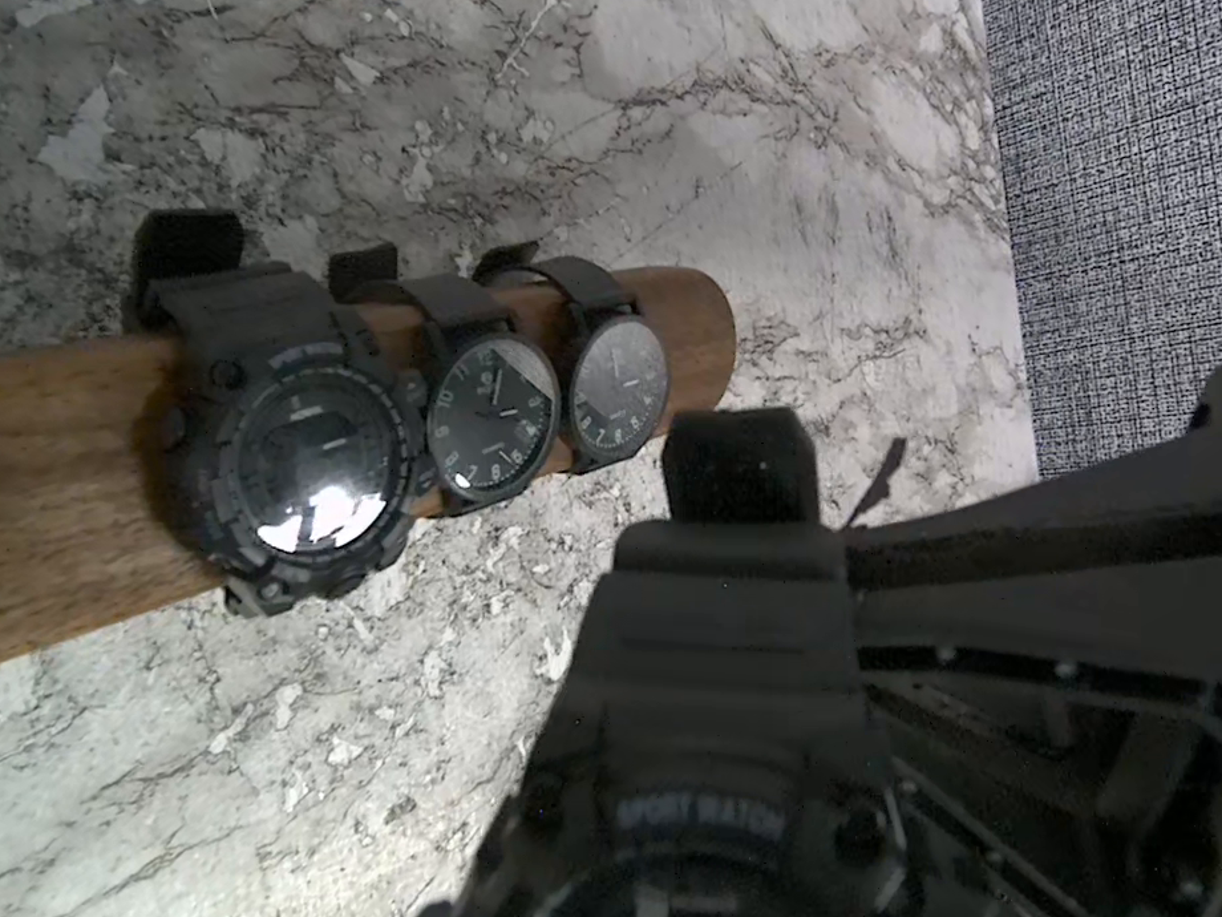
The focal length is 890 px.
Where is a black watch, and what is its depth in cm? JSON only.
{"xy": [615, 351], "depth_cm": 24.4}
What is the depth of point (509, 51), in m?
0.339
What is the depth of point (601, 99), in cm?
37.3
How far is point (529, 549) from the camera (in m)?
0.328
